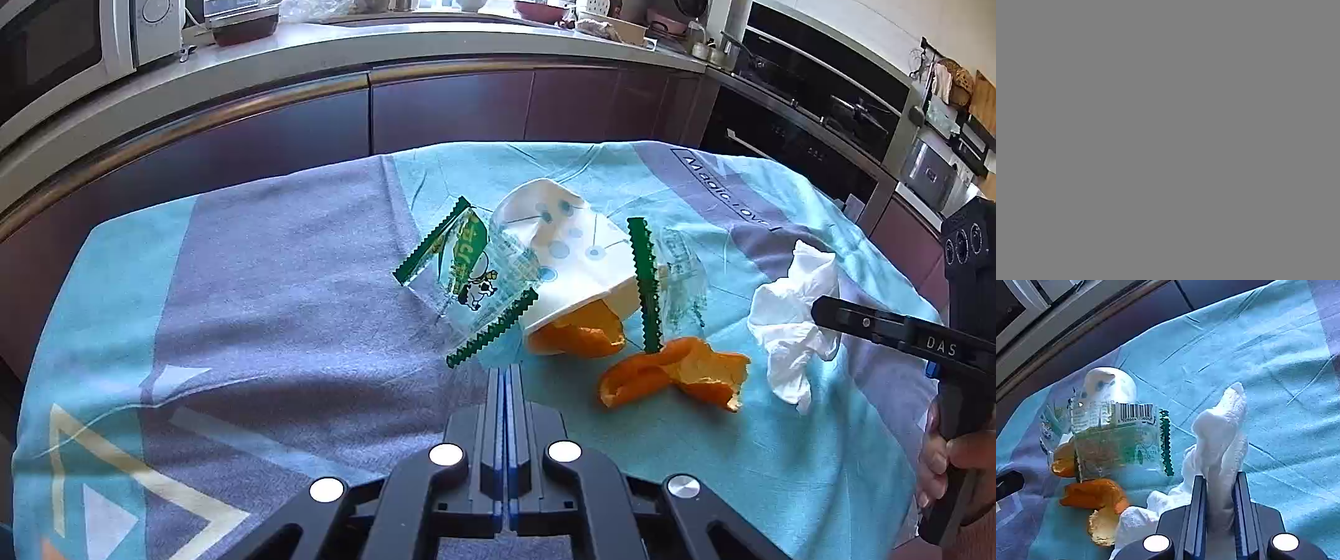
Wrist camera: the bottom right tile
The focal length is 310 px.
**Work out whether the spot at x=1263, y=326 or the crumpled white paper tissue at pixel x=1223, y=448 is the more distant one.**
spot at x=1263, y=326

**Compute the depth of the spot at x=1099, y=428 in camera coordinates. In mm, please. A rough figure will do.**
224

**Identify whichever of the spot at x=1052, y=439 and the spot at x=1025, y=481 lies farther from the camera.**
spot at x=1025, y=481

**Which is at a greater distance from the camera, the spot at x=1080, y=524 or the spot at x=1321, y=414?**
spot at x=1080, y=524

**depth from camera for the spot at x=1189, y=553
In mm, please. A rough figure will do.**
78

